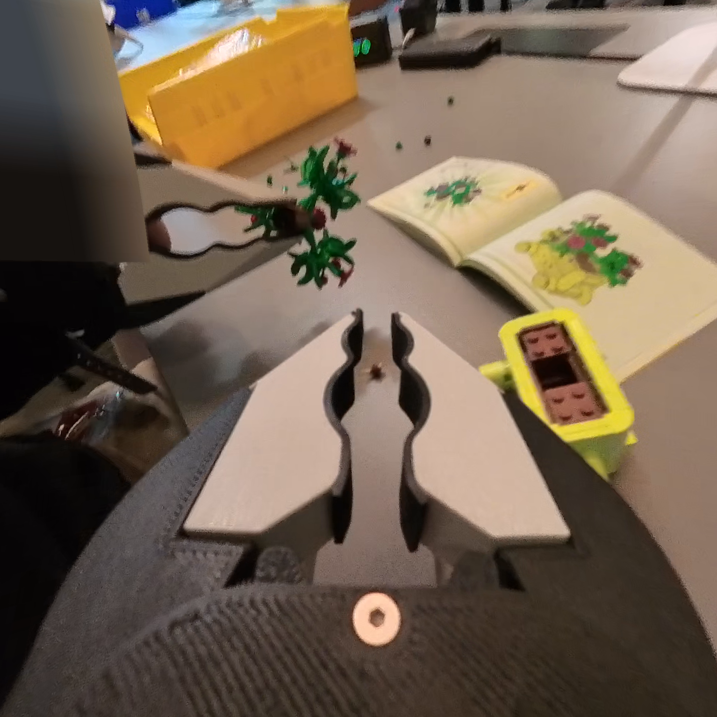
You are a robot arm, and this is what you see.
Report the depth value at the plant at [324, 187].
22.2 centimetres from the camera.
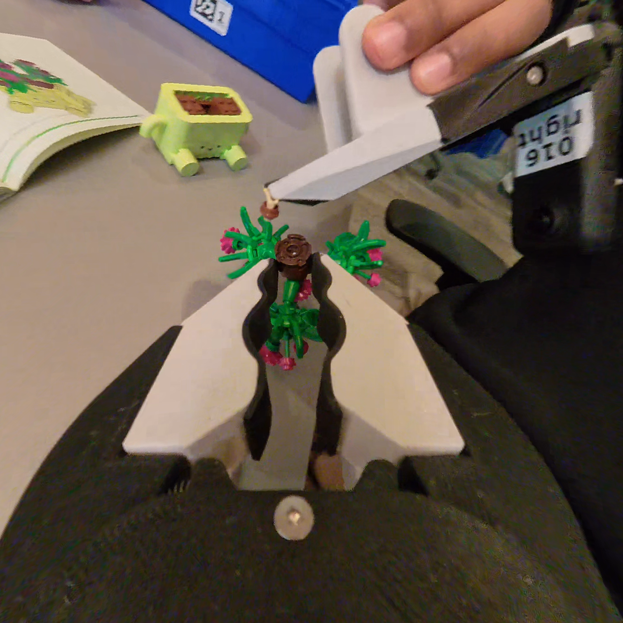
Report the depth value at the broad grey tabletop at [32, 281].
16.1 centimetres from the camera.
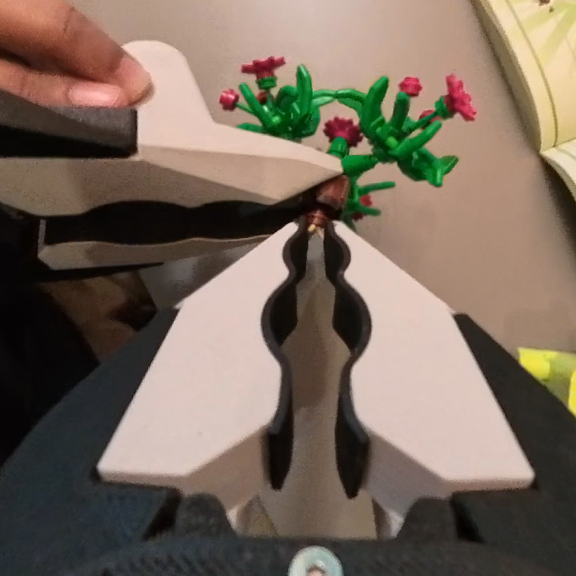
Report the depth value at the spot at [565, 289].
21.5 centimetres from the camera.
